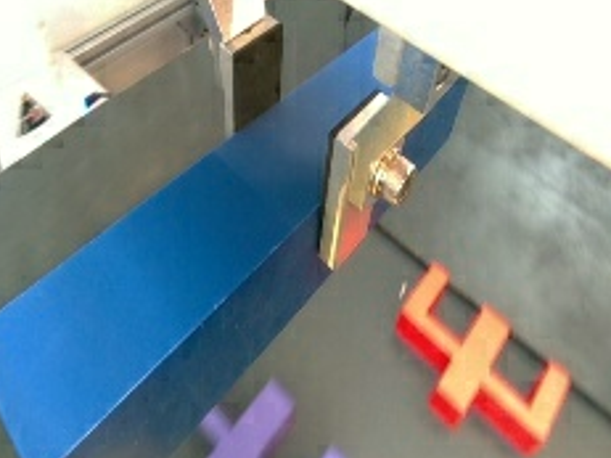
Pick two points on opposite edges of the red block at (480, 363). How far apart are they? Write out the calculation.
True size ≈ 10.5 cm
Edge pixels: (439, 414), (509, 328)
Size in pixels = sqrt((509 - 439)^2 + (414 - 328)^2) = 111 px
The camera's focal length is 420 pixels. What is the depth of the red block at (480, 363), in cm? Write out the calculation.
Distance from the camera = focal length * true size / size in pixels = 420 * 10.5 / 111 = 39.7 cm
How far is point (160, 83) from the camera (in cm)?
40.7
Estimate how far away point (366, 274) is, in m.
0.501
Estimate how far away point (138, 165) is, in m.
0.396
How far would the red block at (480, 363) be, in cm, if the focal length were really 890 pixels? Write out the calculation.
Distance from the camera = focal length * true size / size in pixels = 890 * 10.5 / 111 = 84.2 cm
